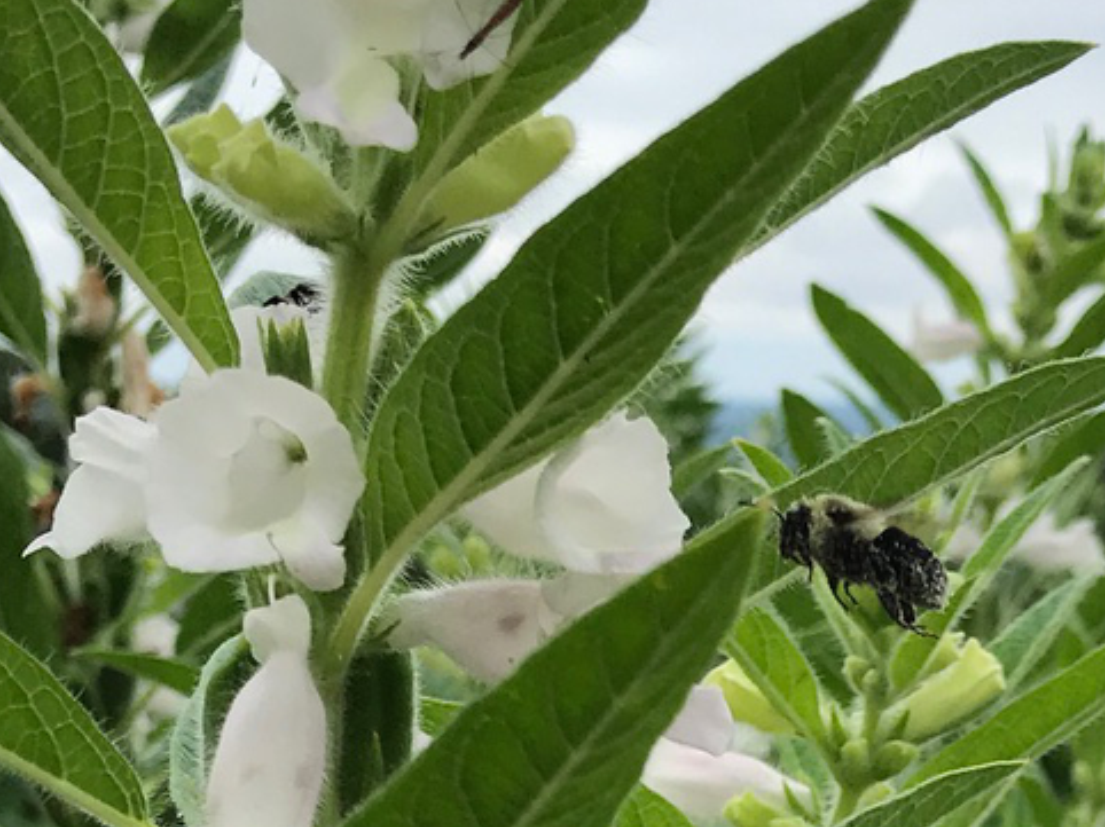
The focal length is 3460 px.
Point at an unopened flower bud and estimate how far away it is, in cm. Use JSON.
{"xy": [264, 175], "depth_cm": 27.9}
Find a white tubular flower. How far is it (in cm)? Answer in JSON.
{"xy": [255, 807], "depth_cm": 27.1}
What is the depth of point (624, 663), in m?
0.236
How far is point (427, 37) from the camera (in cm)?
26.7
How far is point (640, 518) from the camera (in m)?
0.282
